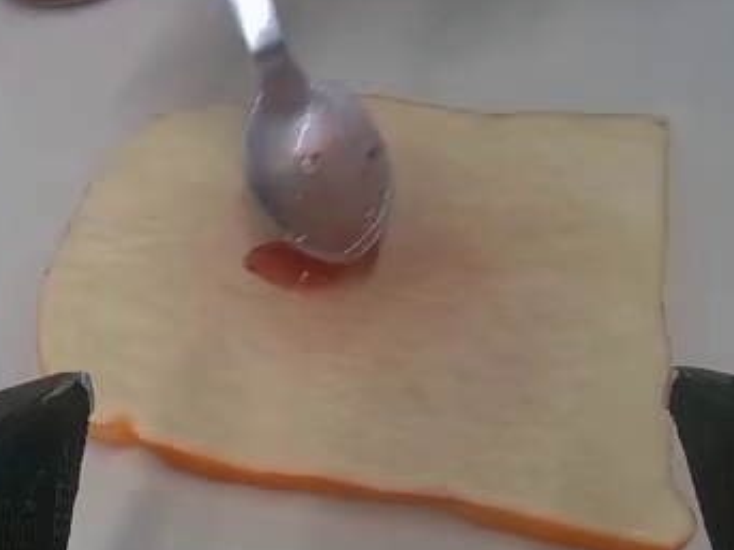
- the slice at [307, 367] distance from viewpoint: 17.4 cm
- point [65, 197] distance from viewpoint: 21.9 cm
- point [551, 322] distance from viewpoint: 18.1 cm
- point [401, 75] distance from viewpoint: 24.6 cm
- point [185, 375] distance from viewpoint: 17.5 cm
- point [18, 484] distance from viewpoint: 7.6 cm
